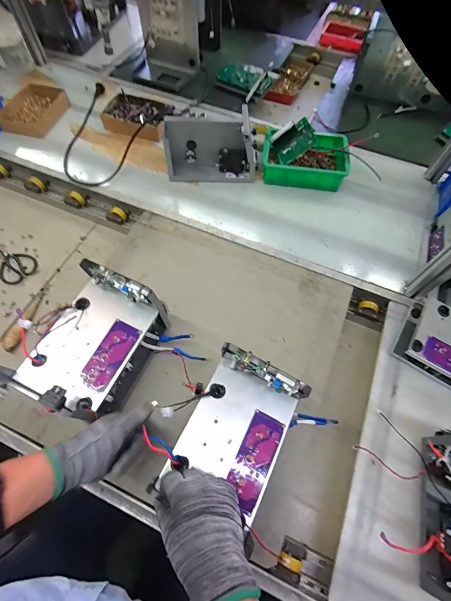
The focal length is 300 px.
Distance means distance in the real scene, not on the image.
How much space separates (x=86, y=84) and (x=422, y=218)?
4.101 ft

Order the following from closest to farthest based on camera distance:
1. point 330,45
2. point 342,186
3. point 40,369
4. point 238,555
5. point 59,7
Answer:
point 238,555 → point 40,369 → point 342,186 → point 59,7 → point 330,45

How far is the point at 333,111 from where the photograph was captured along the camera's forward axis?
1063 mm

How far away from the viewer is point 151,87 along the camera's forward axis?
1116 mm

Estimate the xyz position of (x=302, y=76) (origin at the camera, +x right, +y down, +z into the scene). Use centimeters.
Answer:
(32.8, -95.5, 127.9)

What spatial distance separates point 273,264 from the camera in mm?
768

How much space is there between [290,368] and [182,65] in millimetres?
1243

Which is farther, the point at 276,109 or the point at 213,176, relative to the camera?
the point at 276,109

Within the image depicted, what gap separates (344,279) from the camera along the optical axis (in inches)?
29.89

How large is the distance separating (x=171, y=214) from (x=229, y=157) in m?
0.232

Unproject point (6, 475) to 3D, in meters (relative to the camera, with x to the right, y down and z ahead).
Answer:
(-0.257, 0.205, 0.352)

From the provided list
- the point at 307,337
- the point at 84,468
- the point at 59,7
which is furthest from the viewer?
the point at 59,7

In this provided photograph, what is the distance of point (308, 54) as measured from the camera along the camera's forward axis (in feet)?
4.292

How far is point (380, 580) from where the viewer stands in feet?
1.608

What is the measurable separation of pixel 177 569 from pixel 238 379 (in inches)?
10.17

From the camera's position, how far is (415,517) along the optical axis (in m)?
0.523

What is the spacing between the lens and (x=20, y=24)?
43.52 inches

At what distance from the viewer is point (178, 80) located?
3.671ft

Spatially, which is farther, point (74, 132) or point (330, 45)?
point (330, 45)

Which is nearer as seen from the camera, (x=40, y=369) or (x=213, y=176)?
(x=40, y=369)

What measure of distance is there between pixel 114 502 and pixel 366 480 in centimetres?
45.9

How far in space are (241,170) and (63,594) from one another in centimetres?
92.3

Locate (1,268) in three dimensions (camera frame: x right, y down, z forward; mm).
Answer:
(-619, -88, 829)
